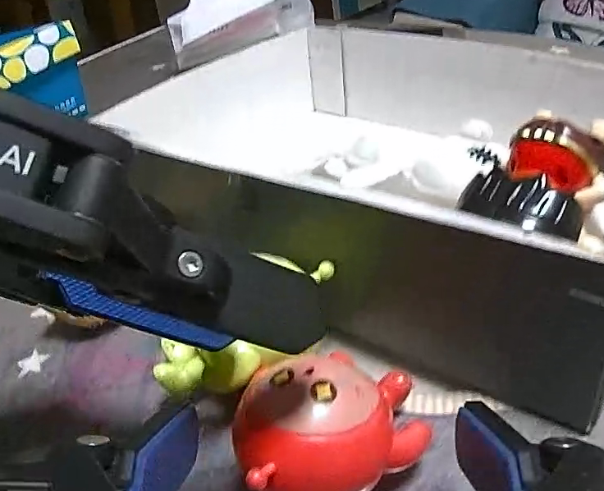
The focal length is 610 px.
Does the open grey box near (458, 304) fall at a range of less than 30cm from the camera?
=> Yes
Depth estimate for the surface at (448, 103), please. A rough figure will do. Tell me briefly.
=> Somewhere near 38cm.
